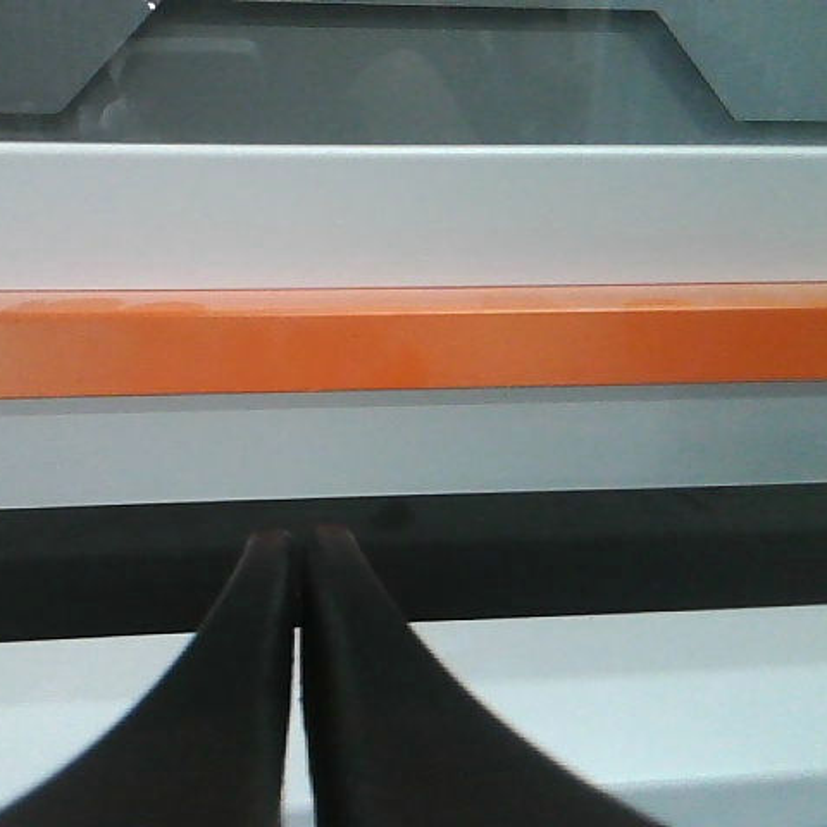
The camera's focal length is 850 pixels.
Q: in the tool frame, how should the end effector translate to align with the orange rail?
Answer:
right by 0.7 centimetres, up by 0.2 centimetres
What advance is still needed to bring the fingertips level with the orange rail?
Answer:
9.8 centimetres
